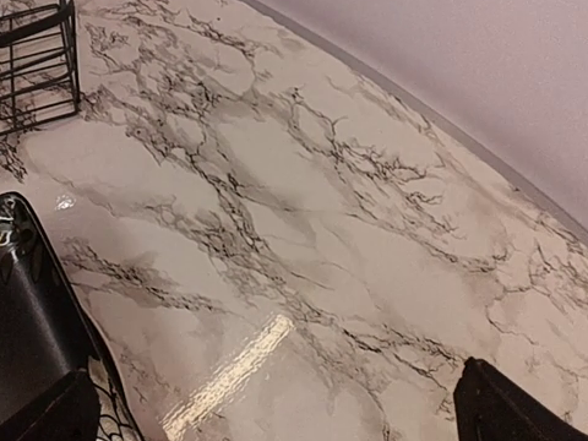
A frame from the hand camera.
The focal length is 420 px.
How much do the fingers need to go left or right to get in line with the rack @ (14, 77)? Round it. Spell it out.
left by twenty-seven centimetres
From where this photo was taken, how far away is the rack @ (14, 77)? Round it. Spell it out.
thirty-eight centimetres
Teleop check: in the wrist view, should I jog up or down to line up with the rack @ (14, 77), and how far? Round it. Spell it out.
up by two centimetres
